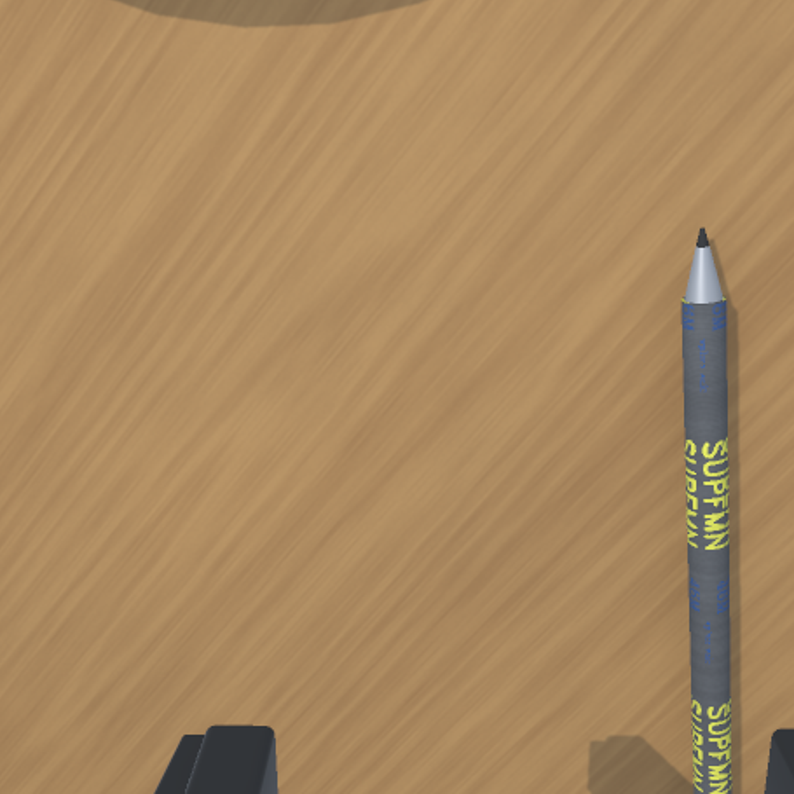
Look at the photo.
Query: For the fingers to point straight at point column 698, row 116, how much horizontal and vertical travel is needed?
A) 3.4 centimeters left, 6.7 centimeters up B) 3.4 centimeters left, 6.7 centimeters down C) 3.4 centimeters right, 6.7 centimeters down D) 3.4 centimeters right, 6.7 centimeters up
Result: D)
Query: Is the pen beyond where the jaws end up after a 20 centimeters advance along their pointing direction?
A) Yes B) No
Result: B)
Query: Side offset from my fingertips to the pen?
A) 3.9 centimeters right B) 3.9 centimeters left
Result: A)
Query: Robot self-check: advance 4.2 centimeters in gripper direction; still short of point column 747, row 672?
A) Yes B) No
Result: A)
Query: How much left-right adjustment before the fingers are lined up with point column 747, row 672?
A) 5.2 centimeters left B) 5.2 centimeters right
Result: B)
